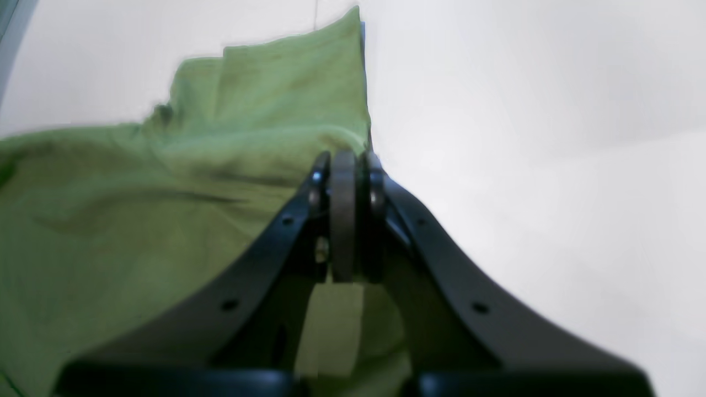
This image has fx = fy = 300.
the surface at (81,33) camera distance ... 31.3 cm.
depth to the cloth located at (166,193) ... 19.9 cm.
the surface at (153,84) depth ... 26.8 cm.
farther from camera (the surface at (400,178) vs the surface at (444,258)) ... The surface at (400,178).
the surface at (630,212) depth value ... 15.1 cm.
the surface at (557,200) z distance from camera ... 16.1 cm.
